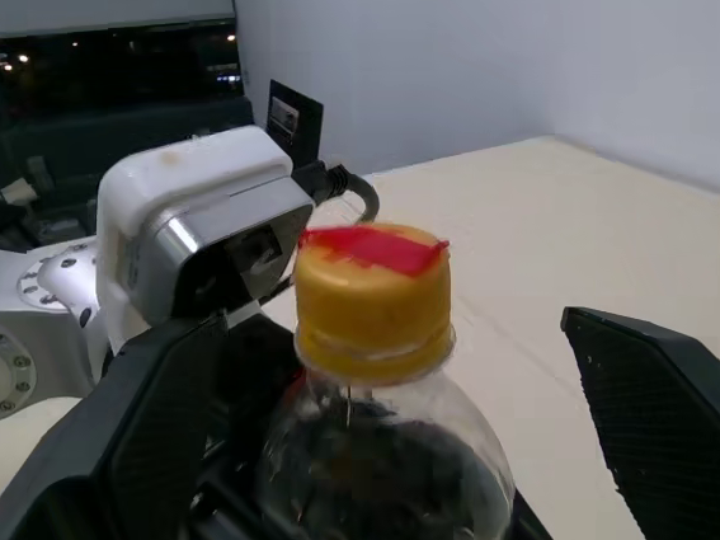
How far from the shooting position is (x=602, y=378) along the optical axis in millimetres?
91

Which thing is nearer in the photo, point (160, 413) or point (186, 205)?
point (160, 413)

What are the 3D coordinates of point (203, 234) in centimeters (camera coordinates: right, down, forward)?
(-3.4, -0.8, 10.9)

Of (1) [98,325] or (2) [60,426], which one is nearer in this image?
(2) [60,426]

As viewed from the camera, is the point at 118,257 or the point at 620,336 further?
the point at 118,257

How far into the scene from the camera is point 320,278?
8.3cm

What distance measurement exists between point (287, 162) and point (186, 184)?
0.094ft

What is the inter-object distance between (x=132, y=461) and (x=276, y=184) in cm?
7.9

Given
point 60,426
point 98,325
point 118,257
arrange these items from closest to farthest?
1. point 60,426
2. point 118,257
3. point 98,325

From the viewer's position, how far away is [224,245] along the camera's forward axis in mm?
112

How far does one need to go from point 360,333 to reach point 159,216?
0.184ft

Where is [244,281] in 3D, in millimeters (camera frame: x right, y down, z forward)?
(-30, 3, 129)

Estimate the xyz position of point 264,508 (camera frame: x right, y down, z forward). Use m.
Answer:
(-0.022, 0.054, 0.111)

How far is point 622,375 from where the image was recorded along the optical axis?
0.084m

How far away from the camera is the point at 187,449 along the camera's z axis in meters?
0.077

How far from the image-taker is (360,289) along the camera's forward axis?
3.16 inches

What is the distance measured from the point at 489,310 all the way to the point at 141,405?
412 mm

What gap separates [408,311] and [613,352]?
36 mm

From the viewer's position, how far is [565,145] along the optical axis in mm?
836

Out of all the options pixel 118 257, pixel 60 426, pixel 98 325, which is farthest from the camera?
pixel 98 325

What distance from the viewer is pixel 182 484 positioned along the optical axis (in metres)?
0.074

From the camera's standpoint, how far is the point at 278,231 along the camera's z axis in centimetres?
12.5

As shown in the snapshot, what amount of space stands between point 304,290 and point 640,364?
55mm
